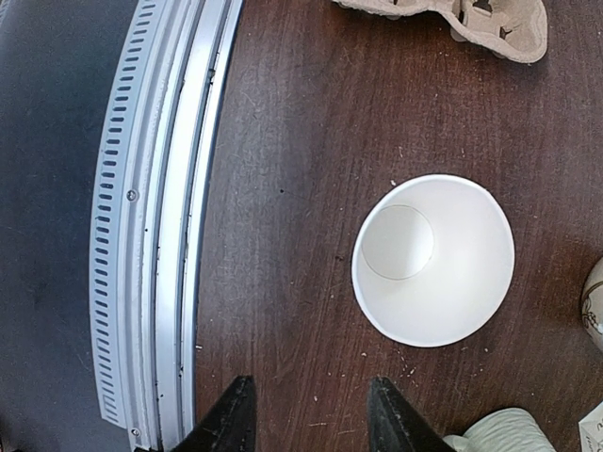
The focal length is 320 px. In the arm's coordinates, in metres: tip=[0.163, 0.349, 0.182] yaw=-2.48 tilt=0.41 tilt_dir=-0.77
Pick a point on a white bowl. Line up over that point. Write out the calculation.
White bowl: pixel (434, 256)
Going straight down, the gripper lands at: (323, 287)
Offset right in the picture ≈ 0.092 m
Offset up in the picture ≈ 0.025 m
Picture right, in the arm's axes = (cos(yaw), sin(yaw)) = (cos(-2.48), sin(-2.48)) = (-0.789, -0.614)
Picture up, in the arm's axes = (-sin(yaw), cos(yaw)) = (0.614, -0.789)
Move = offset right × picture right + offset up × picture up = 0.092 × (-0.789, -0.614) + 0.025 × (0.614, -0.789) = (-0.057, -0.076) m
New position = tip + move = (0.163, 0.349) + (-0.057, -0.076) = (0.106, 0.273) m
Distance to move = √((-0.057)² + (-0.076)²) = 0.095 m
Lined up already (within 0.02 m)? 0.095 ≥ 0.02, so no
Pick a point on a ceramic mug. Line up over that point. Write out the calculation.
Ceramic mug: pixel (510, 430)
Going straight down, the gripper lands at: (323, 287)
Offset right in the picture ≈ 0.181 m
Offset up in the picture ≈ -0.146 m
Picture right, in the arm's axes = (cos(yaw), sin(yaw)) = (cos(-2.48), sin(-2.48)) = (-0.789, -0.614)
Picture up, in the arm's axes = (-sin(yaw), cos(yaw)) = (0.614, -0.789)
Move = offset right × picture right + offset up × picture up = 0.181 × (-0.789, -0.614) + (-0.146) × (0.614, -0.789) = (-0.232, 0.004) m
New position = tip + move = (0.163, 0.349) + (-0.232, 0.004) = (-0.069, 0.353) m
Distance to move = √((-0.232)² + 0.004²) = 0.232 m
Lined up already (within 0.02 m)? 0.232 ≥ 0.02, so no
